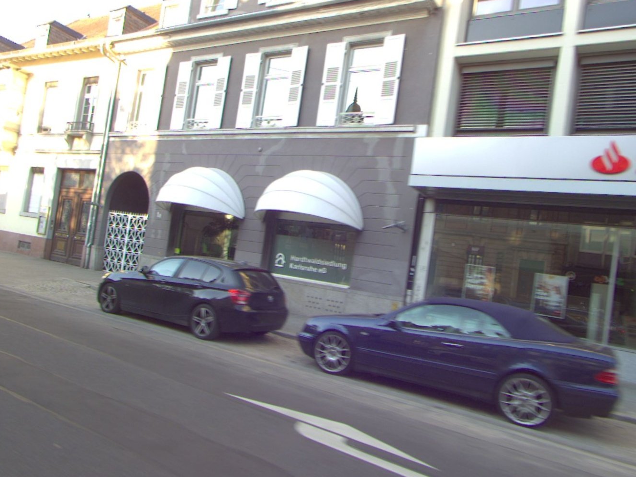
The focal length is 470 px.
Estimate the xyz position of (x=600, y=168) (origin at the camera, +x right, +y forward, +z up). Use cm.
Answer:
(526, 877, 124)

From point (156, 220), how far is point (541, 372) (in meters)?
13.6

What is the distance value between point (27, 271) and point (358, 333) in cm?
1275

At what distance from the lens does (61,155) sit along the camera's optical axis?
63.6 feet

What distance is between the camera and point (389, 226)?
1194 cm

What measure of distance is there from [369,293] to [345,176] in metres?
3.08

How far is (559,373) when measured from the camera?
18.1 ft

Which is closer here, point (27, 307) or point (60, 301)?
point (27, 307)

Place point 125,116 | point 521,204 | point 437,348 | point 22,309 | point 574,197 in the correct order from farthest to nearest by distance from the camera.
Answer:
1. point 125,116
2. point 521,204
3. point 574,197
4. point 22,309
5. point 437,348

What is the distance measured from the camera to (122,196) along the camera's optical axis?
60.6ft

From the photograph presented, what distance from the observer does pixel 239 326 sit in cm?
798

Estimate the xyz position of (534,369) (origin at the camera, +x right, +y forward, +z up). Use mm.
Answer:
(2591, 5571, -1513)

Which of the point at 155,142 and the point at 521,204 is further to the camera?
the point at 155,142

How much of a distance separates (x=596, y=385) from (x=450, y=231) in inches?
295

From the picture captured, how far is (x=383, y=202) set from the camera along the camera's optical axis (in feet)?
39.6

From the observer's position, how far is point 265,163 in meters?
14.1

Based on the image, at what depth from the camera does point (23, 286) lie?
1191cm

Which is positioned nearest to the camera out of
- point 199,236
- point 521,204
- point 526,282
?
point 521,204

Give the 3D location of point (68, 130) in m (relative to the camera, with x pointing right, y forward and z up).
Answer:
(-9.96, 19.17, 4.13)

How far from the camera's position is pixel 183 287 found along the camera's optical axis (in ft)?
28.4

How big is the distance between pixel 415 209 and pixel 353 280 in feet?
7.68

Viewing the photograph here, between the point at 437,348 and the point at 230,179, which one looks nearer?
the point at 437,348

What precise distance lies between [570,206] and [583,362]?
5.35 m
